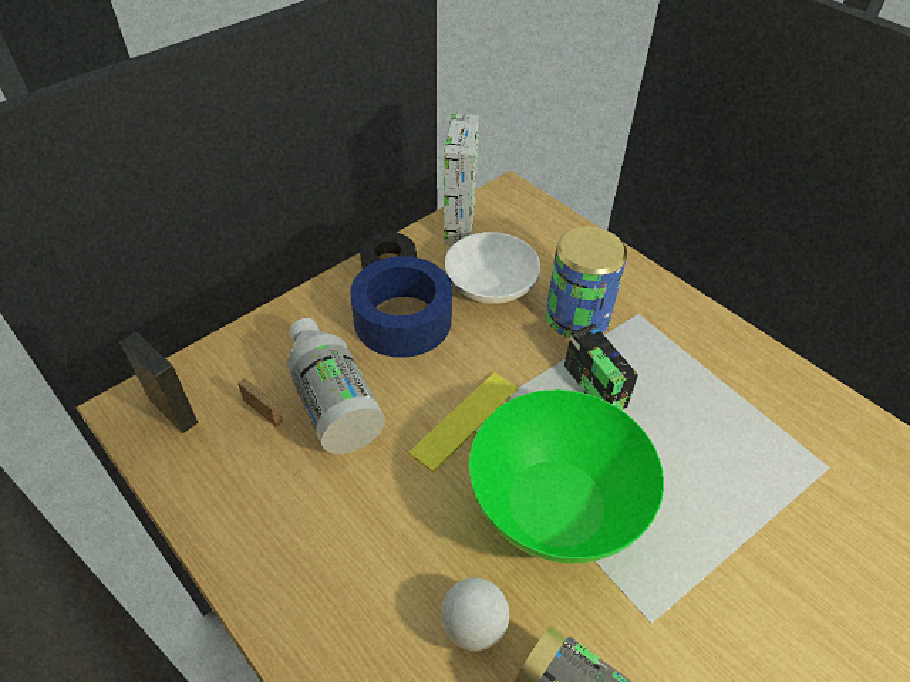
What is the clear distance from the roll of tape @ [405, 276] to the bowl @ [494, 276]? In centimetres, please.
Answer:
0.7 centimeters
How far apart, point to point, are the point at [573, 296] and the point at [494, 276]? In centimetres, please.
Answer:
14.3 centimeters
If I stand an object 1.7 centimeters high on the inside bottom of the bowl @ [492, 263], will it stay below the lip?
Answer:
Yes
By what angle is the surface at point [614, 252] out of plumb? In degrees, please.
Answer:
89 degrees
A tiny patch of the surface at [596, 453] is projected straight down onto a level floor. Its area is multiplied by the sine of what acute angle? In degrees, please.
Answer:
41 degrees
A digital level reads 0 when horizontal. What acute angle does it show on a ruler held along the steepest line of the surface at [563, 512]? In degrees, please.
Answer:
0 degrees
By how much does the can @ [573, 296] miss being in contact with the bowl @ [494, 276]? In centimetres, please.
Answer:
1.9 centimeters
